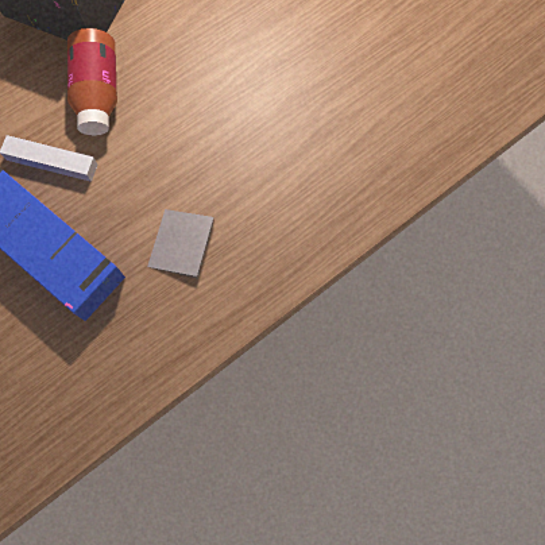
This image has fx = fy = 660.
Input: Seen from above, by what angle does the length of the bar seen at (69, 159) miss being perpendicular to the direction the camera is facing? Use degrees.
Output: 15
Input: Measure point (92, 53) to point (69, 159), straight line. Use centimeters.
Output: 10.8
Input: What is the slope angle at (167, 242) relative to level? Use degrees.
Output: 12
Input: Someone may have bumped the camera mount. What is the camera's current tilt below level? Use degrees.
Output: 76
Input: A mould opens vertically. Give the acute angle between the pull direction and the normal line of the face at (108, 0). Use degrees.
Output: 90
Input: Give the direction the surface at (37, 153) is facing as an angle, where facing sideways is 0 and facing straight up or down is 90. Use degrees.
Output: 89
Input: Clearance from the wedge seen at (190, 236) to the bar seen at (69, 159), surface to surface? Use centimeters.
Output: 8.1
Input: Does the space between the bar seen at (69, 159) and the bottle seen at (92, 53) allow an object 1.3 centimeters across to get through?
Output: Yep.
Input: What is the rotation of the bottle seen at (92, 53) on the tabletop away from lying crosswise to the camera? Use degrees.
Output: 84
